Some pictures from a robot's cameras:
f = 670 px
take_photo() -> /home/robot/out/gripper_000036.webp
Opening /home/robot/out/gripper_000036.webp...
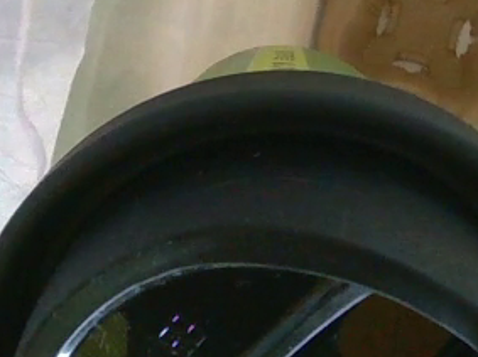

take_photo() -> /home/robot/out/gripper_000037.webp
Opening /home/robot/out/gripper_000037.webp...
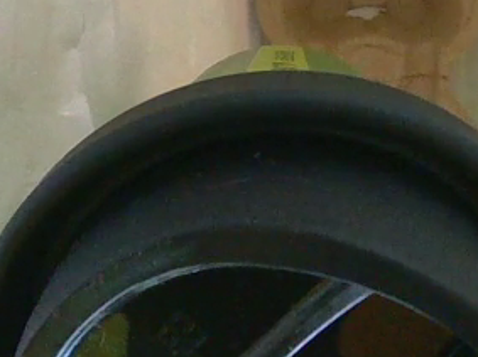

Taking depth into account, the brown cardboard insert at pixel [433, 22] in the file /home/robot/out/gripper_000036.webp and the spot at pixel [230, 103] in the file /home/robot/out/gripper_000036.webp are 0.31 m apart.
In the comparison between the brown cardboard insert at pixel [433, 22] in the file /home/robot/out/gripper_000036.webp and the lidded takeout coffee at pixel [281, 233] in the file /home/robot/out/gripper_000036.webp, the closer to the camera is the lidded takeout coffee.
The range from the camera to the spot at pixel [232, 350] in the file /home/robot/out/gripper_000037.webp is 0.08 m.
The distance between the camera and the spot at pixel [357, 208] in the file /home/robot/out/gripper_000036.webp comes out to 0.07 m.
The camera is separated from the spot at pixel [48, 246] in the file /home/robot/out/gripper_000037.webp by 0.09 m.
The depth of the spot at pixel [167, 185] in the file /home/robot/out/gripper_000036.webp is 0.08 m.
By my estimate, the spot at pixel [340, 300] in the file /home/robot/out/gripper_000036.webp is 0.08 m from the camera.
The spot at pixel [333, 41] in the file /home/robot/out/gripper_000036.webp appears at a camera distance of 0.37 m.
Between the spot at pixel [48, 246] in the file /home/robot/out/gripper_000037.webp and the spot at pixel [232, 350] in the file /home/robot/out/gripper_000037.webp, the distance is 0.03 m.
